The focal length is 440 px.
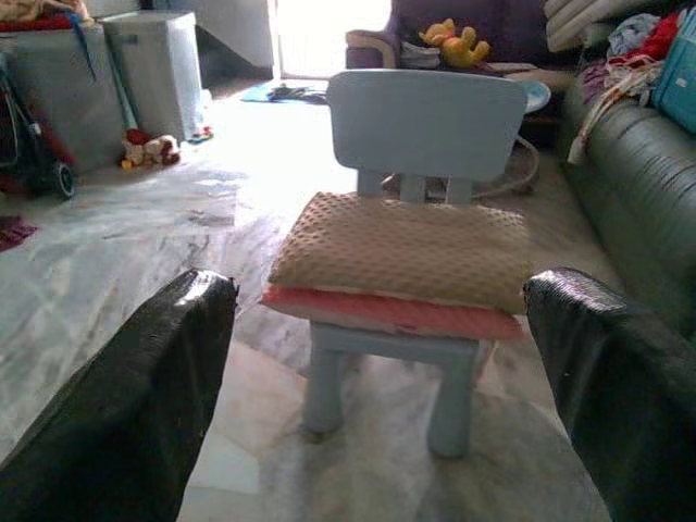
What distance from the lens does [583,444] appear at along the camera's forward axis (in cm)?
8.1

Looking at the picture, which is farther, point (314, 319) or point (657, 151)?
point (657, 151)

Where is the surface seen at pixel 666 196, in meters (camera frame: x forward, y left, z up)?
(1.018, -0.720, 0.132)

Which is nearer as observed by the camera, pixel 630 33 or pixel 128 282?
pixel 128 282

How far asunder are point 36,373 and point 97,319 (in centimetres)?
19.7

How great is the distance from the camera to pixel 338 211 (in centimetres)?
85.9

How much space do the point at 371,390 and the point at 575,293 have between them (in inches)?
38.95

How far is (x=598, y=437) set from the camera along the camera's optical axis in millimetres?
76

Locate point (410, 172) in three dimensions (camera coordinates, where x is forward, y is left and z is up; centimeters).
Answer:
(89.7, -12.1, 16.4)

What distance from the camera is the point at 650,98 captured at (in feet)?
4.364

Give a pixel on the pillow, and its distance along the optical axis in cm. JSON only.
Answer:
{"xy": [402, 248], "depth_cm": 75.8}

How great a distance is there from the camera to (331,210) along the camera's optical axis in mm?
863

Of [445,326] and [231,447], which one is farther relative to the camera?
[231,447]

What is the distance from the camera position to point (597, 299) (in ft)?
0.261

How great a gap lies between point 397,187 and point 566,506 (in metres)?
0.704

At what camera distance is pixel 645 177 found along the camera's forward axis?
1.121 metres

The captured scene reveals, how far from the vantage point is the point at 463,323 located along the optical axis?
27.90 inches

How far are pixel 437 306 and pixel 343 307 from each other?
152 millimetres

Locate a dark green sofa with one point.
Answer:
[637, 162]

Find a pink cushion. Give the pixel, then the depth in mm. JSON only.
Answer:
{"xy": [396, 312], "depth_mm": 718}
